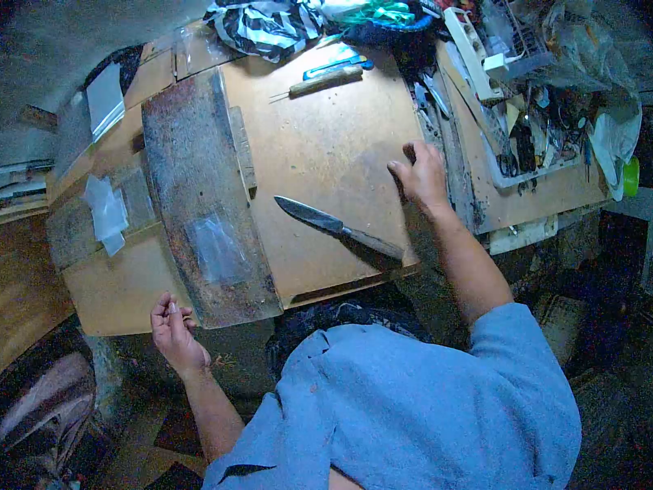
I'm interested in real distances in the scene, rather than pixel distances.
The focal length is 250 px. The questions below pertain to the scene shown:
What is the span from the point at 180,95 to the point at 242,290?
38.1 cm

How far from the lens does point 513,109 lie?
40.2cm

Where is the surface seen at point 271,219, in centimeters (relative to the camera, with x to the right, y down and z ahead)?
(-10.2, -4.7, 45.6)

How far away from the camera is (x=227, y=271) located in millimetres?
423

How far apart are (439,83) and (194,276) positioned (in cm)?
63.7

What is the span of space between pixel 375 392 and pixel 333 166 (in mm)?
370

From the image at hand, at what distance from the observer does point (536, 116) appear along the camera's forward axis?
406mm

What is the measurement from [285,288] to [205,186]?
0.802ft

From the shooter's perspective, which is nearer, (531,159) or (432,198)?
(432,198)

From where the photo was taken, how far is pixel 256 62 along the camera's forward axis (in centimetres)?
39.7

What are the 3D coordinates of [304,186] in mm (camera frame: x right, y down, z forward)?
(-41, -106, 448)

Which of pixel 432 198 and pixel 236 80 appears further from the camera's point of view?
pixel 236 80

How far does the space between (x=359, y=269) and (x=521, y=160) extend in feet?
1.52

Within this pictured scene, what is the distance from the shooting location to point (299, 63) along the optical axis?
40.0 centimetres

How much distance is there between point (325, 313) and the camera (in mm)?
466

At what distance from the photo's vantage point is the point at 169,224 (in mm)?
394

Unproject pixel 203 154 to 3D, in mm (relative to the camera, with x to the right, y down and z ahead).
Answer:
(-208, -154, 373)

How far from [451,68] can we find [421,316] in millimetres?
508

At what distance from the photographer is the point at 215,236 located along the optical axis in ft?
1.33

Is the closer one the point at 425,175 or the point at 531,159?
the point at 425,175

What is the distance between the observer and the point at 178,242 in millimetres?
404
